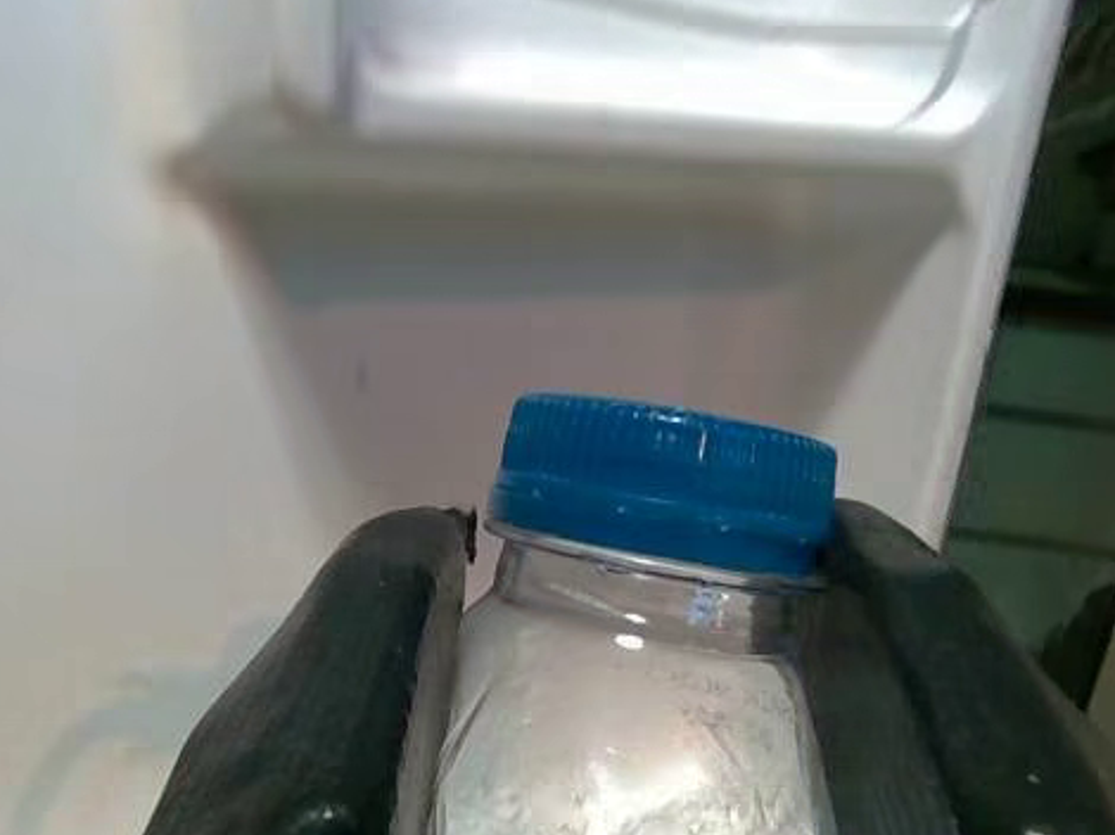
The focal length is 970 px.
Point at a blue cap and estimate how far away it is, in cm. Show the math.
Location: (665, 480)
Edges: (502, 453), (833, 513)
Size in the image = √((833 − 502)² + (513 − 453)²) = 336 px
Real size ≈ 3.1 cm
Depth = focal length × real size / size in the image = 970 × 3.1 / 336 = 8.9 cm
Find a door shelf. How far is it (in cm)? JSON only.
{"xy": [580, 124], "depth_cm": 19.5}
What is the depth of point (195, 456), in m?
0.22
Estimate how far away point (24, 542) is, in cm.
21.4
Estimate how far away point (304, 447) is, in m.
0.24
